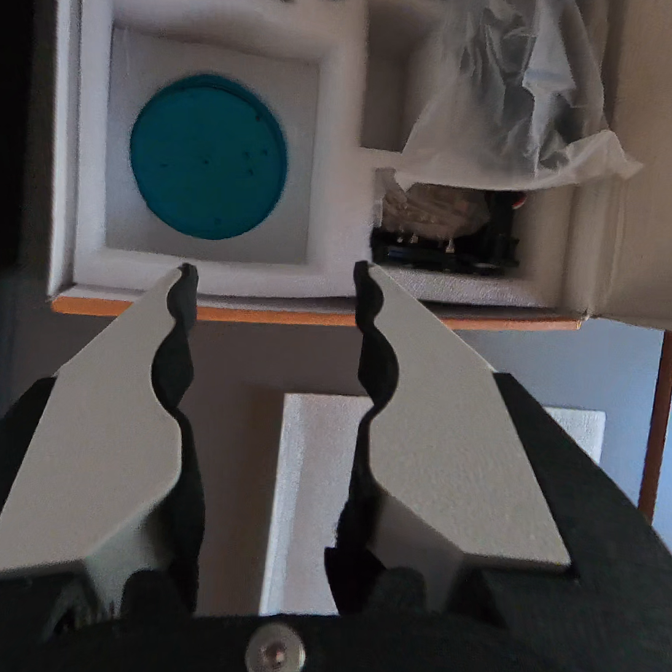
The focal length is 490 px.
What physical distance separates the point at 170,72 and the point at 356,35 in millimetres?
102

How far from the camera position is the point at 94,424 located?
3.11 inches

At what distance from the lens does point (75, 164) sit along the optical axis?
209 millimetres

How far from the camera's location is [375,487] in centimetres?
7.4

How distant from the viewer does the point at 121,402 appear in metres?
0.084

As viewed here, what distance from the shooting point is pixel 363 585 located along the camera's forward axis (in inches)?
14.05

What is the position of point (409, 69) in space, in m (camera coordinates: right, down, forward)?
(0.041, -0.161, 0.296)

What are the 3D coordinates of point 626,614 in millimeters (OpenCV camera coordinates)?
(33, 32, 63)

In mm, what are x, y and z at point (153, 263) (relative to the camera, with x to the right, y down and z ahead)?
(-88, -35, 224)

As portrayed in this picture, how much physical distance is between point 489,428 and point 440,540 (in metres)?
0.023

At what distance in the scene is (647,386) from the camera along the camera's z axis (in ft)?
1.494

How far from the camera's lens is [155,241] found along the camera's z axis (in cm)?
27.5

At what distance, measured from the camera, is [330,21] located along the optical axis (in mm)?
242

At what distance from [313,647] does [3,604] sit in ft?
0.121

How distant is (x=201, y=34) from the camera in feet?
0.806
